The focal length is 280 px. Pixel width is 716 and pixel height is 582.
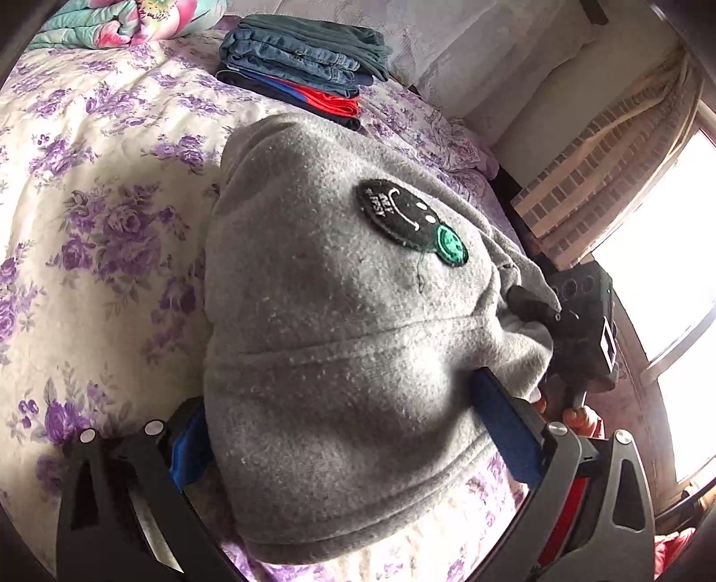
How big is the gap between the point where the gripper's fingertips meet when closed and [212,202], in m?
0.124

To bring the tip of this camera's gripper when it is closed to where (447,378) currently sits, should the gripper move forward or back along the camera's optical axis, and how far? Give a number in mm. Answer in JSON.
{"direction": "back", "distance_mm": 42}

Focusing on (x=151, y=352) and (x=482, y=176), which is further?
(x=482, y=176)

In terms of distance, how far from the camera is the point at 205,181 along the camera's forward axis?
149 mm

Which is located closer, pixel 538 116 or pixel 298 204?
pixel 298 204

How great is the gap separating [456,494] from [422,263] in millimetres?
126

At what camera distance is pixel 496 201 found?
0.761 metres

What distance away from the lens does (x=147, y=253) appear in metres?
0.100

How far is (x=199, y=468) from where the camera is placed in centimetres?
6.5

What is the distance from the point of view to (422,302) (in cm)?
8.6

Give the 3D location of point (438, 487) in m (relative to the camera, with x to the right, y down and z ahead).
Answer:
(0.027, 0.064, 0.072)

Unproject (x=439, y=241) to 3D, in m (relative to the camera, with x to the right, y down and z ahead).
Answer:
(0.031, -0.019, 0.098)

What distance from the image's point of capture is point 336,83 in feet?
1.073

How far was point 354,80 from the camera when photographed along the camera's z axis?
0.334 m

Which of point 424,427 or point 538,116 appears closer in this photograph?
point 424,427

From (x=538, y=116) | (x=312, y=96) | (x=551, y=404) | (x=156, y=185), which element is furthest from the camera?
(x=538, y=116)

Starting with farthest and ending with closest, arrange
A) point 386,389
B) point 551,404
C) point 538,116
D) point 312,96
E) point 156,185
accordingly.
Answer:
point 538,116, point 312,96, point 551,404, point 156,185, point 386,389

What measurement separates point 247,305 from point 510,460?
0.099 m

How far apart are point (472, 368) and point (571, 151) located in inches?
34.50

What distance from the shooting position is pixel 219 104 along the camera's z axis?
0.216m

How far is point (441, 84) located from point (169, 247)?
0.896 metres

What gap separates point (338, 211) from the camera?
0.278 feet

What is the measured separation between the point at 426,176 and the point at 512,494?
23.5 cm

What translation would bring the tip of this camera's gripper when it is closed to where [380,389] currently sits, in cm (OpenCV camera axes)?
(0.7, -0.8, -5.8)

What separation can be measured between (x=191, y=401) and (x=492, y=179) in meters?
1.002

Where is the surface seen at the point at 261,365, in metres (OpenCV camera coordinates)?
(-0.027, 0.020, 0.072)

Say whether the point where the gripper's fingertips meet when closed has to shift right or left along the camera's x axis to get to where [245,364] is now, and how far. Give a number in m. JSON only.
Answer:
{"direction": "left", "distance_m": 0.032}
